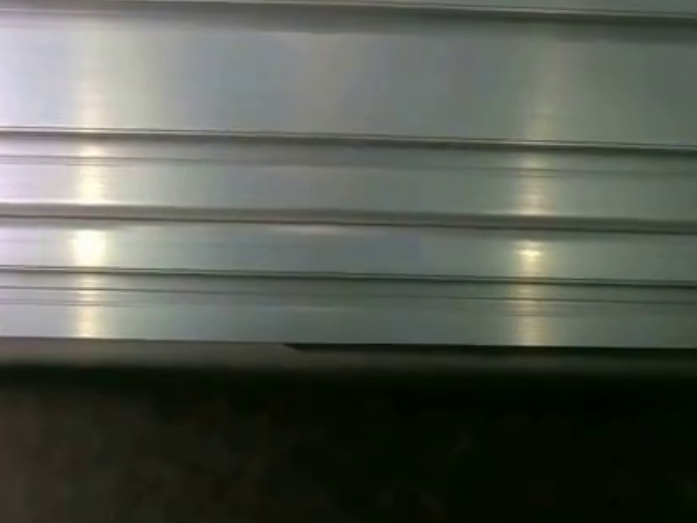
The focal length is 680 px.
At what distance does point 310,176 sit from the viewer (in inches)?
8.30

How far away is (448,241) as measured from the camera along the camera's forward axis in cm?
21.3

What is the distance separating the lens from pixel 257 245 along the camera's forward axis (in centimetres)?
21.1

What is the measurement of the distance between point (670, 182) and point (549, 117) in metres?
0.043

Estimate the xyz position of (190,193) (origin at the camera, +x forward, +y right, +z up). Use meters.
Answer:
(0.209, -0.050, 0.021)

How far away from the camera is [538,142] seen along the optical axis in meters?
0.212

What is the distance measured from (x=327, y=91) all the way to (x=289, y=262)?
0.053 m

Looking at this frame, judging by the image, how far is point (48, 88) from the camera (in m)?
0.199

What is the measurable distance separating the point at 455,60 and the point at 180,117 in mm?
84

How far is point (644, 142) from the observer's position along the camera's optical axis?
0.700 feet

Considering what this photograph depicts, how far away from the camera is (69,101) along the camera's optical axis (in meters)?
0.200

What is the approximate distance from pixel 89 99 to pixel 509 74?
127mm

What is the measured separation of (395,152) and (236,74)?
0.054 metres

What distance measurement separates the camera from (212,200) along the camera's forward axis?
210 millimetres

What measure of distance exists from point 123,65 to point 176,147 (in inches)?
1.13

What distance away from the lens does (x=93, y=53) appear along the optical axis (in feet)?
0.656

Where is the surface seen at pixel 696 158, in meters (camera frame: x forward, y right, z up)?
(0.218, 0.105, 0.031)

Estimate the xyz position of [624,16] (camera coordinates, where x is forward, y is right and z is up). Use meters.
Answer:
(0.214, 0.082, 0.073)
